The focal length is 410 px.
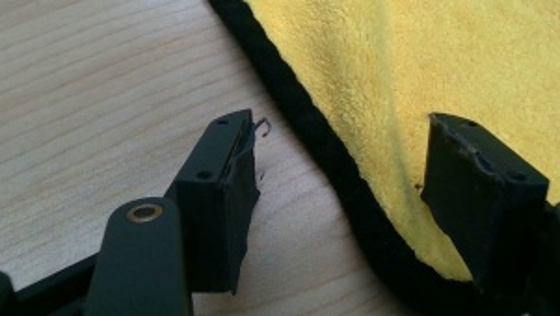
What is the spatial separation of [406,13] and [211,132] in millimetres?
96

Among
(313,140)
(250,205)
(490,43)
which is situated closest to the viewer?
(250,205)

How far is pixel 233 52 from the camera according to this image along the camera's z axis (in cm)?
13.1

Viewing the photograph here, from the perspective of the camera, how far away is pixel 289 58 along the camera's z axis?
0.429 feet

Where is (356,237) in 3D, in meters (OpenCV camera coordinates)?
(0.021, 0.021, 0.108)

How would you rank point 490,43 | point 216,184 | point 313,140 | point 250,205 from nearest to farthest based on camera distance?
point 216,184 → point 250,205 → point 313,140 → point 490,43

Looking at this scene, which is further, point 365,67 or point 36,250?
point 365,67

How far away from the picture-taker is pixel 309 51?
13.1 cm

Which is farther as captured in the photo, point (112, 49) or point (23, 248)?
point (112, 49)

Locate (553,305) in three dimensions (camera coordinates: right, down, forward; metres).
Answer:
(0.044, 0.024, 0.063)

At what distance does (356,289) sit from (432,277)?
0.020 meters

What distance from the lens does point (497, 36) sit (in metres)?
0.144

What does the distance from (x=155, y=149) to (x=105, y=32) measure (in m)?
0.047

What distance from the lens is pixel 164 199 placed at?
0.244 feet

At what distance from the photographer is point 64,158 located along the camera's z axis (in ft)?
0.368

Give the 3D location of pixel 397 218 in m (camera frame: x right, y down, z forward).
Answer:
(0.032, 0.016, 0.110)

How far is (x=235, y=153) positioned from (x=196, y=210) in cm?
1.6

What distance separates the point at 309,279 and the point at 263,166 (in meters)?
0.033

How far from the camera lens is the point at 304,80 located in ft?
0.418

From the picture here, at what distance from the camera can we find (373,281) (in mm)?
104

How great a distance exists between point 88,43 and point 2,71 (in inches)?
0.98

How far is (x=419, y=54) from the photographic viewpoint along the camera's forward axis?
0.137 metres

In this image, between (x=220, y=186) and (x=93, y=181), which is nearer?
(x=220, y=186)
